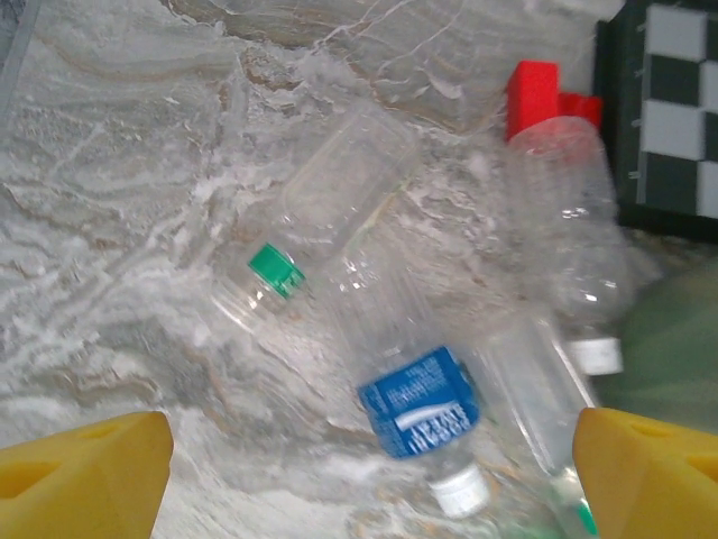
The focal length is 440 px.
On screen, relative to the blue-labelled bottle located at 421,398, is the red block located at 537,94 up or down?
up
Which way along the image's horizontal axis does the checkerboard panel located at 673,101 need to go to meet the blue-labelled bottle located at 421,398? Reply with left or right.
left
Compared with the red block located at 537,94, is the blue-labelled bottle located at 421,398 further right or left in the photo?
left
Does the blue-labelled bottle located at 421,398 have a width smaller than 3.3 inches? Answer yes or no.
yes
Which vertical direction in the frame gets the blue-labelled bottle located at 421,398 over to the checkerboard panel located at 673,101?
up
